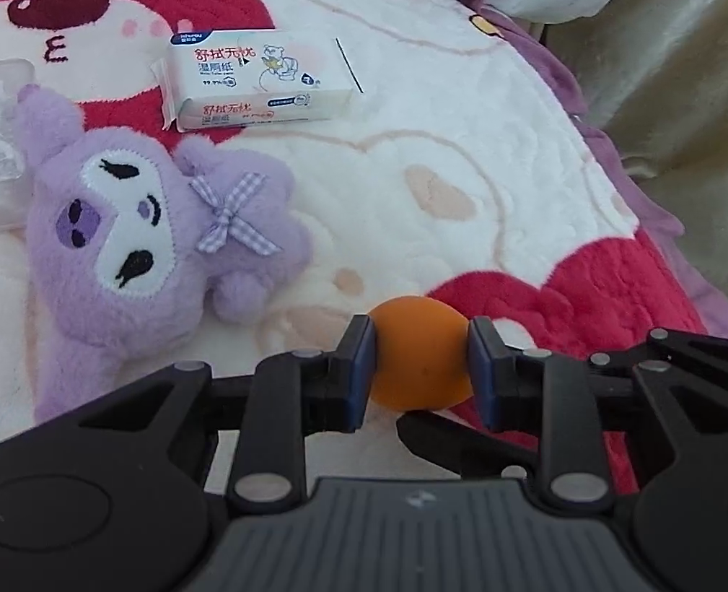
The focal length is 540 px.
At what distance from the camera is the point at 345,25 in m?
0.272

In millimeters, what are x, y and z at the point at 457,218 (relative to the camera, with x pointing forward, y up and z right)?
(248, 36, 44)

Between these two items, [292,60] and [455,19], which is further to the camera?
[455,19]

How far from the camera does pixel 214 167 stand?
0.587 feet

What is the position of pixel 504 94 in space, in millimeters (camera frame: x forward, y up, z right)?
(299, 119, 84)

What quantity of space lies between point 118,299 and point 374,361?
0.075 meters

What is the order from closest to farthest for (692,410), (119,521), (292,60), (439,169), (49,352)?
(119,521) < (692,410) < (49,352) < (292,60) < (439,169)

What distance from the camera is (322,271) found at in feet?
0.702

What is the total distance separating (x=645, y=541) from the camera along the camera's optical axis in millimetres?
51

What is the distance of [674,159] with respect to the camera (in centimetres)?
57.2

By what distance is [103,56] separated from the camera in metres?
0.209

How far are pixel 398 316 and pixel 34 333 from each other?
122 mm

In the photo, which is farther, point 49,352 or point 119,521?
point 49,352

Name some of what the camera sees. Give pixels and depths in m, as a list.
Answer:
- fleece cartoon blanket [448, 164]: 0.258 m
- purple plush toy [138, 229]: 0.151 m

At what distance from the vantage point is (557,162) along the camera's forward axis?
0.948 feet

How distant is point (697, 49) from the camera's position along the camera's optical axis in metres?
0.494

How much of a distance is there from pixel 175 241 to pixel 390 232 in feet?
0.336

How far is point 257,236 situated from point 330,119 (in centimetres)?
9.5
